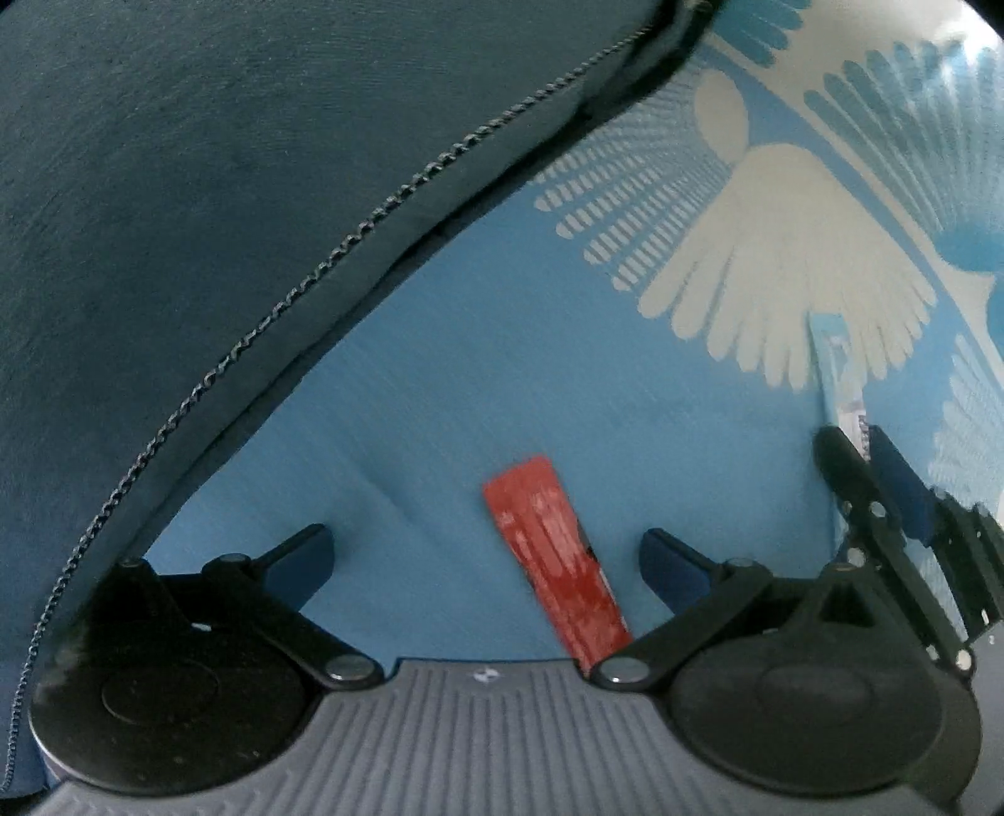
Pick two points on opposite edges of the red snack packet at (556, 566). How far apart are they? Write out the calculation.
True size ≈ 2.5 cm
Edge pixels: (528, 580), (592, 550)
Size in pixels = √((592 - 528)² + (580 - 550)²) = 71 px
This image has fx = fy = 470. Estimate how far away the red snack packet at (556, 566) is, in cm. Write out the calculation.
Depth = focal length · true size / size in pixels = 470 · 2.5 / 71 = 16.5 cm
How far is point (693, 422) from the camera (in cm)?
17.1
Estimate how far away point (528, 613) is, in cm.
16.1
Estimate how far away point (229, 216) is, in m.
0.094
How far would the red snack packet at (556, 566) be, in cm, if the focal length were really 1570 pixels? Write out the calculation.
Depth = focal length · true size / size in pixels = 1570 · 2.5 / 71 = 55.3 cm
